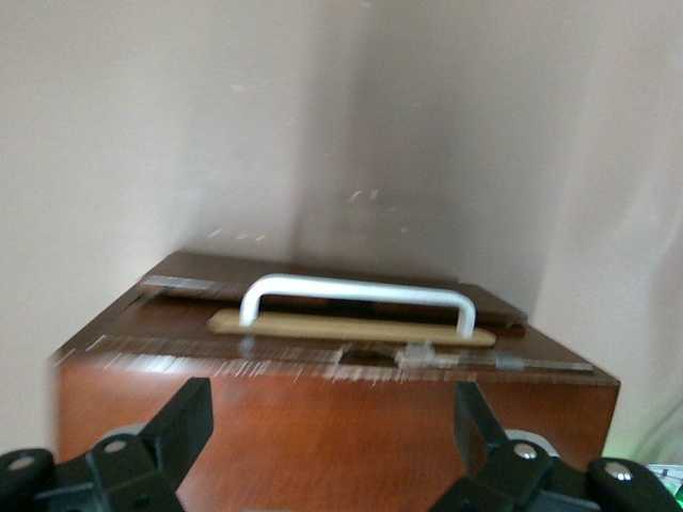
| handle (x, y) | (358, 289) |
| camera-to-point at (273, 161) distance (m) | 0.41 |
